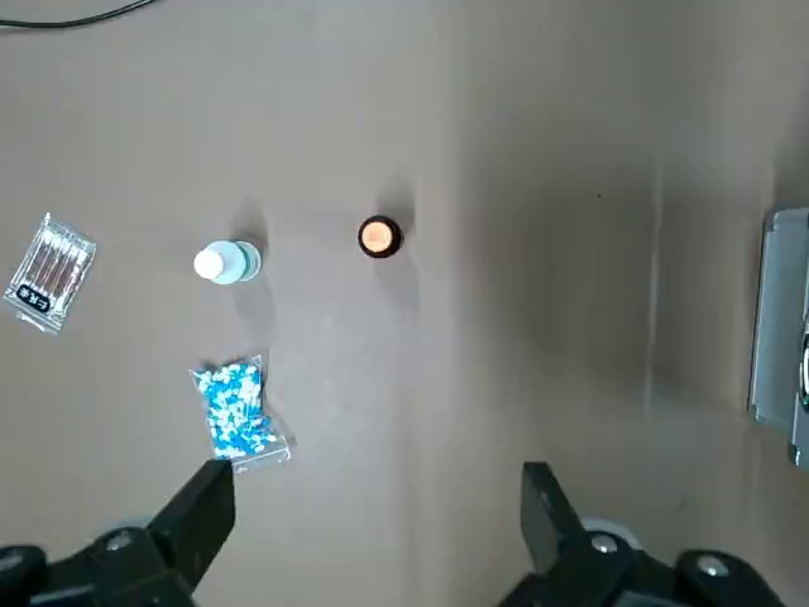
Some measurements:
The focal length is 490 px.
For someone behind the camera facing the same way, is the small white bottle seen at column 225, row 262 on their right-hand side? no
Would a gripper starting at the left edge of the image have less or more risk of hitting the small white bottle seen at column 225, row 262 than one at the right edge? more
